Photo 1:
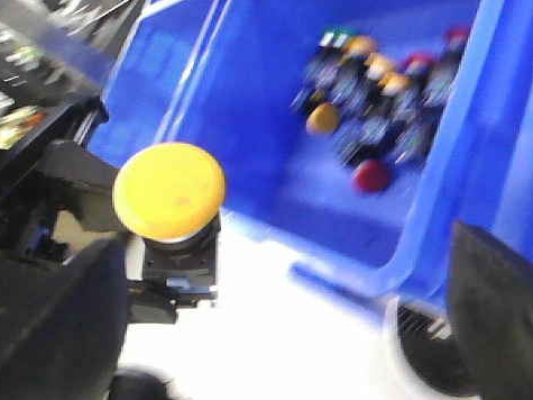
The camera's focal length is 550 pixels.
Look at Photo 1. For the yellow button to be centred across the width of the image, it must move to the right.
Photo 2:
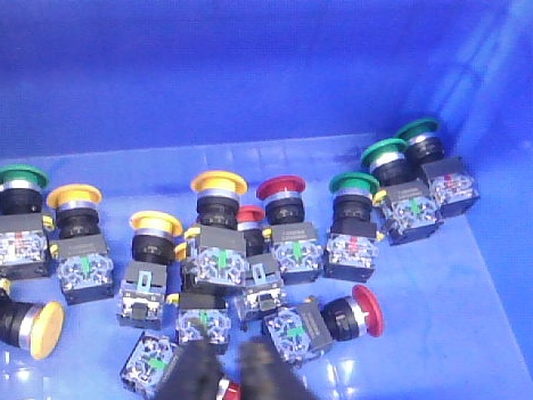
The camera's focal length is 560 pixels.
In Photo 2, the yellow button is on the left.
